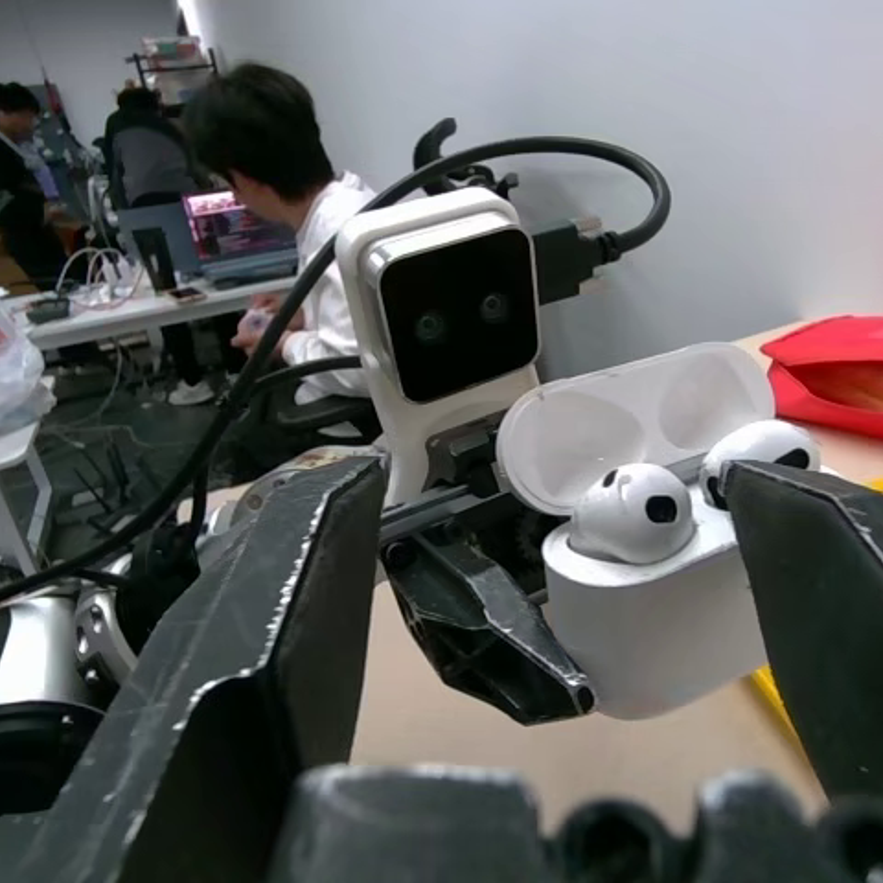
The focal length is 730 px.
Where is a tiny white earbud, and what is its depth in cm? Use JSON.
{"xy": [631, 519], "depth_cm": 11.6}
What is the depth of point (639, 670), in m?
0.124
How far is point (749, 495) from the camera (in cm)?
9.7
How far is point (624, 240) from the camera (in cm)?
22.7
